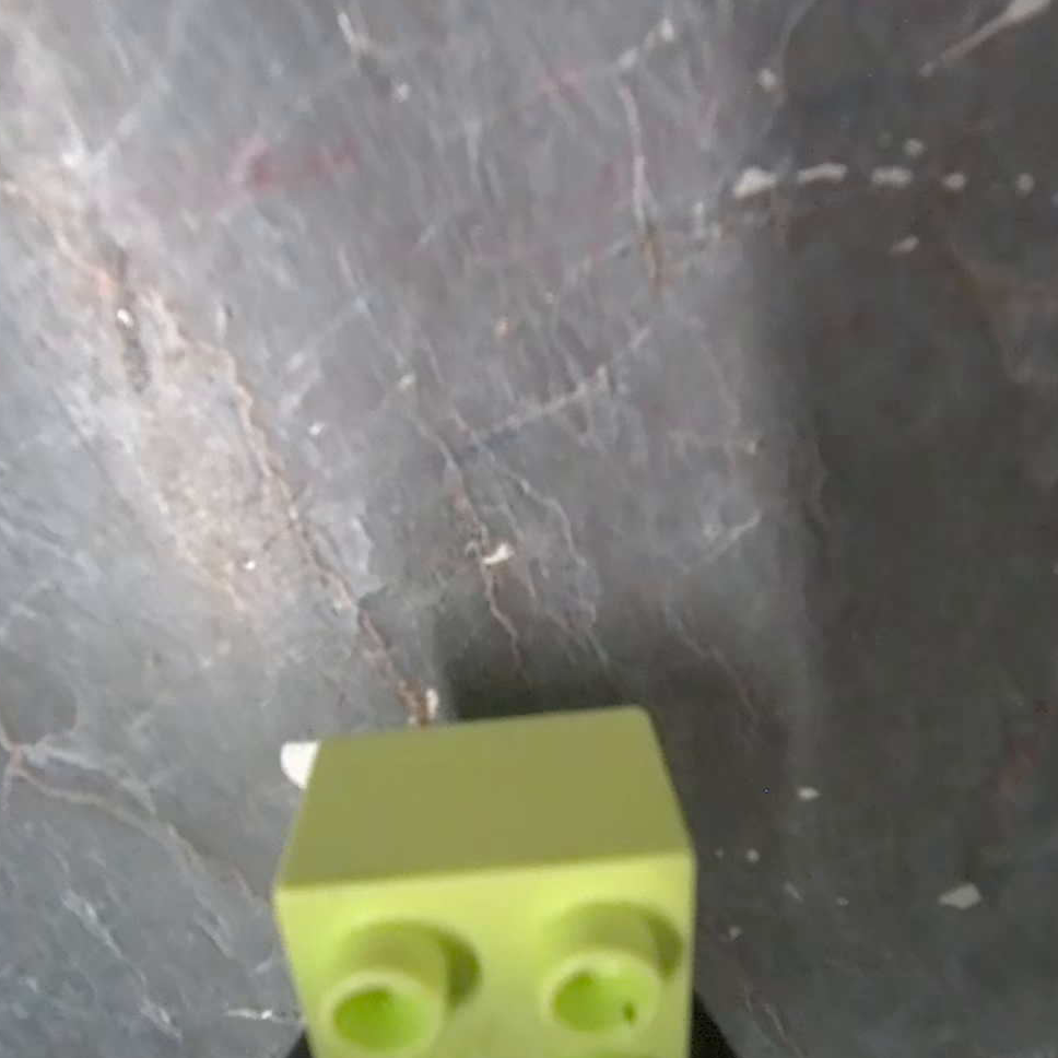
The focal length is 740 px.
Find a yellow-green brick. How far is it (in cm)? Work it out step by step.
Location: (425, 886)
Endpoints: (293, 974), (693, 938)
Size in the image = √((693 − 293)² + (974 − 938)²) = 402 px
Real size ≈ 3.2 cm
Depth = focal length × real size / size in the image = 740 × 3.2 / 402 = 5.9 cm
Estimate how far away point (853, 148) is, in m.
0.071
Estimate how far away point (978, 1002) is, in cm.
11.9
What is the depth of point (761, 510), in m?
0.085
